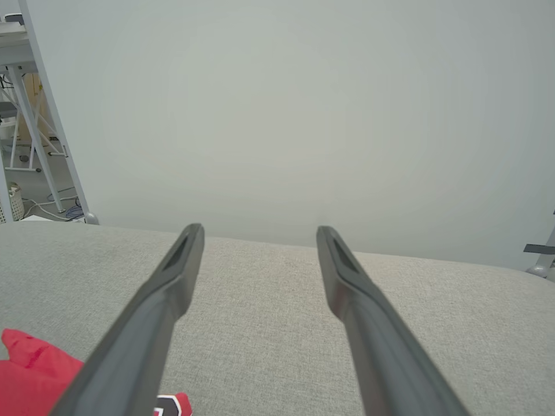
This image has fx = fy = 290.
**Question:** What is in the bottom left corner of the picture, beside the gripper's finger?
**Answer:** A bright red item that looks like fabric or soft packaging

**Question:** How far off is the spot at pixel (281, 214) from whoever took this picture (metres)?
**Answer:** 0.702

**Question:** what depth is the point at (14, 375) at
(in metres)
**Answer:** 0.208

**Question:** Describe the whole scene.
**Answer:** Two dark grey gripper fingers reach over a light grey textured surface, with a plain pale panel standing behind it. A bright red item lies at the lower left, partly hidden by a finger. Past the panel's left edge, there are white table legs, cables and other clutter in the background.

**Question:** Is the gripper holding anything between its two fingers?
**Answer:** No, nothing.

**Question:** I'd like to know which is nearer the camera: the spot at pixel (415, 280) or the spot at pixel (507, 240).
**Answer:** spot at pixel (415, 280)

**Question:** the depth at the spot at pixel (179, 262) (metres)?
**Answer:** 0.086

